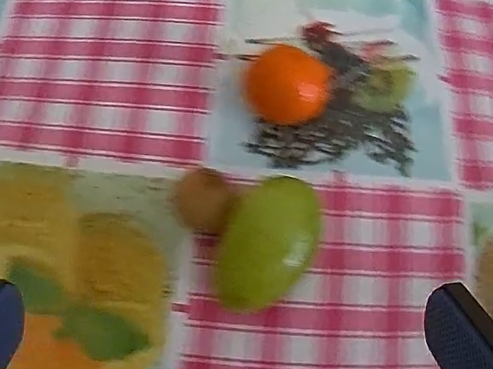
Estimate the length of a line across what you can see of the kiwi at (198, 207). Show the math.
Real size ≈ 2.6 cm
Opposite edges: (188, 227), (218, 171)
Apparent size = √((218 - 188)² + (227 - 171)²) = 64 px
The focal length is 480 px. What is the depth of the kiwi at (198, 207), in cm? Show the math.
Distance from the camera = focal length × real size / apparent size = 480 × 2.6 / 64 = 19.5 cm
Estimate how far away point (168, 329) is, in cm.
18.7
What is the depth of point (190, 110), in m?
0.230
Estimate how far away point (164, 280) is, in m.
0.196
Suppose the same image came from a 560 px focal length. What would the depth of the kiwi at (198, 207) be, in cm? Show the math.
Distance from the camera = focal length × real size / apparent size = 560 × 2.6 / 64 = 22.8 cm
